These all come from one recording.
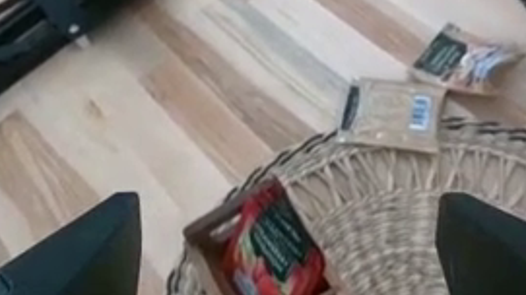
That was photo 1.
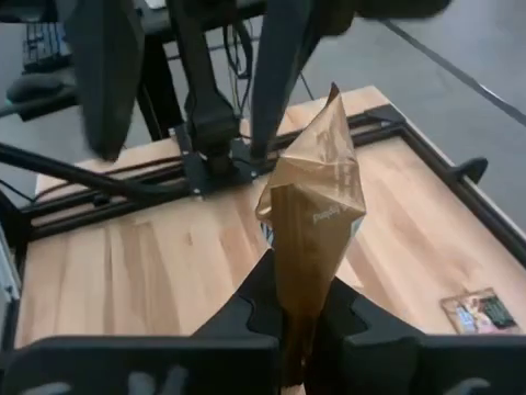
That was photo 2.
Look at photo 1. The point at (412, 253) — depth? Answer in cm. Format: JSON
{"answer_cm": 44.8}

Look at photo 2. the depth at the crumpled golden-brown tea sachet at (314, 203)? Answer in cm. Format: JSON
{"answer_cm": 7.3}

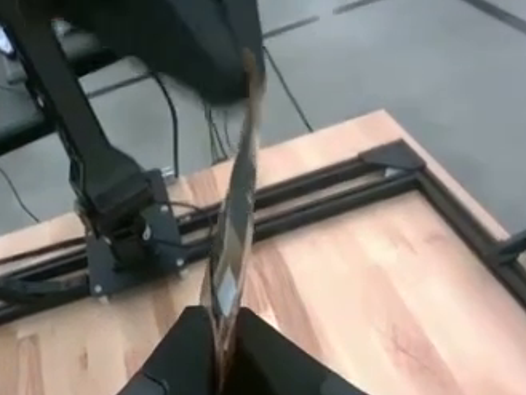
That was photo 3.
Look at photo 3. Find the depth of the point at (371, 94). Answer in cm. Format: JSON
{"answer_cm": 235.1}

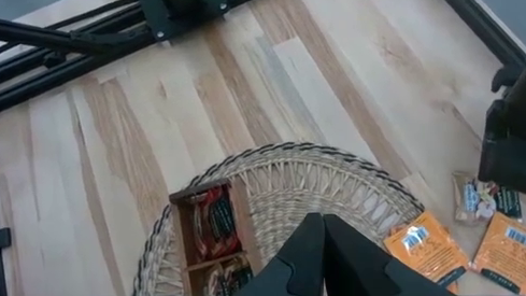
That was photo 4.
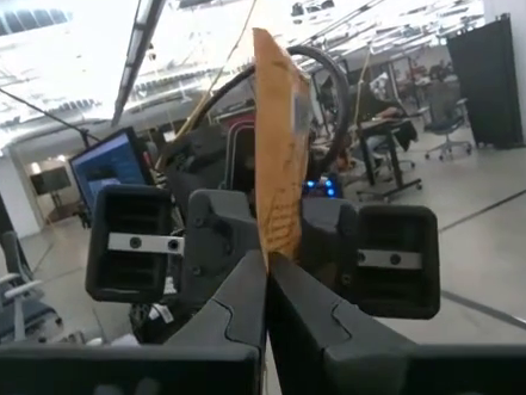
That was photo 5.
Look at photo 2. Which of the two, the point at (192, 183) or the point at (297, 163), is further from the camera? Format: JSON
{"answer": "point at (192, 183)"}

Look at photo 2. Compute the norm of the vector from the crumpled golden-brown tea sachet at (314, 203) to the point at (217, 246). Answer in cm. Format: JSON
{"answer_cm": 51.0}

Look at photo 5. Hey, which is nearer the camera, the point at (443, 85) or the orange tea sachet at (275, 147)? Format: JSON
{"answer": "orange tea sachet at (275, 147)"}

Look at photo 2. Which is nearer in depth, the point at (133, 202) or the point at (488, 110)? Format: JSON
{"answer": "point at (133, 202)"}

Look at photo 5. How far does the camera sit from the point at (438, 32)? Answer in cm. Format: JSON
{"answer_cm": 548.1}

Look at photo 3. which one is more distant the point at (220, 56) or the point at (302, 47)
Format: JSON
{"answer": "point at (302, 47)"}

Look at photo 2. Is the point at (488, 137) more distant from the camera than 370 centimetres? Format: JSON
{"answer": false}

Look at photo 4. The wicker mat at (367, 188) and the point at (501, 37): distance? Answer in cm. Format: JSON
{"answer_cm": 28.7}

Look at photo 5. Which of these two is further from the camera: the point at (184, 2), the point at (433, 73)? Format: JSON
{"answer": "point at (433, 73)"}

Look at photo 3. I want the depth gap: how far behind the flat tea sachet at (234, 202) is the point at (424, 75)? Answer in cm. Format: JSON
{"answer_cm": 228.8}

